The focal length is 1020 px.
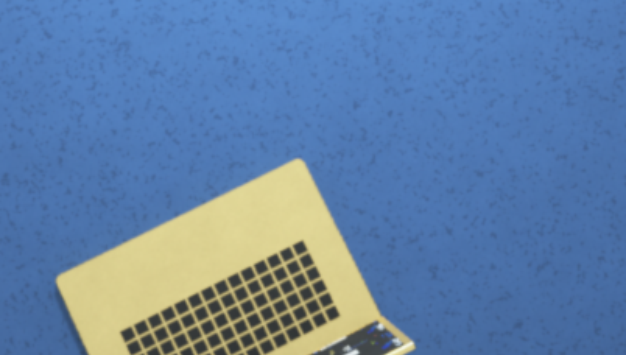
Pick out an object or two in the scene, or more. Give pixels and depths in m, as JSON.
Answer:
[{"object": "laptop", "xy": [225, 323], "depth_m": 1.333}]

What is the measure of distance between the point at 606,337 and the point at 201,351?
534mm

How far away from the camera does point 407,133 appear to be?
138.8cm

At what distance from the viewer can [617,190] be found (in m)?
1.380

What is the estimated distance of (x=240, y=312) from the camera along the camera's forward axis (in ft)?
4.382

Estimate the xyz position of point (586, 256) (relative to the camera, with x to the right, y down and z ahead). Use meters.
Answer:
(0.369, 0.106, 1.366)

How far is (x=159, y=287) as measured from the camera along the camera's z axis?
1.340 metres

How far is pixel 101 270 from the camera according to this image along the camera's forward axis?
134.2 cm

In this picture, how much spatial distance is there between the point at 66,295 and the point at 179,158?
23.0 cm

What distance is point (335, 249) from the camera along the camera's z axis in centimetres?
135.0

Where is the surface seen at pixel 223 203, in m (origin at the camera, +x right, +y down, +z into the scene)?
(-0.118, 0.034, 1.357)

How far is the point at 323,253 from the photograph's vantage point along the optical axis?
1349 mm

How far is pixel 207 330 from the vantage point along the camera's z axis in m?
1.331
